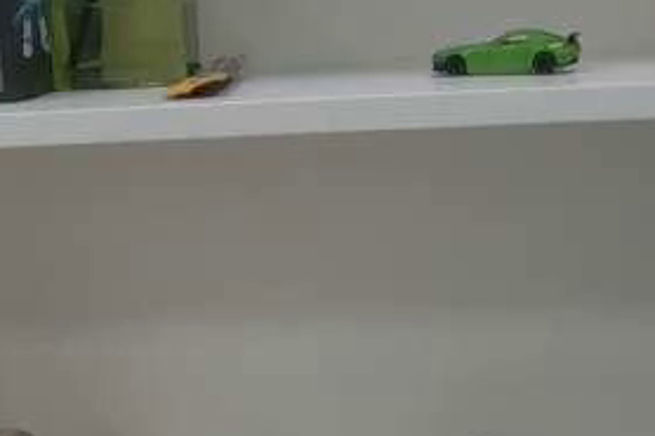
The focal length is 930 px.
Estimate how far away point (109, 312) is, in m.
0.771
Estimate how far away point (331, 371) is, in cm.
76.7
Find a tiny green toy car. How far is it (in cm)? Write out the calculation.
Location: (521, 53)
Opposite edges: (439, 51), (578, 51)
Size in pixels = 578 − 439 = 139 px
Actual size ≈ 7.6 cm
Distance = focal length × actual size ÷ size in pixels = 930 × 7.6 ÷ 139 = 50.8 cm
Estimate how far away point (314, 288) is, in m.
0.749
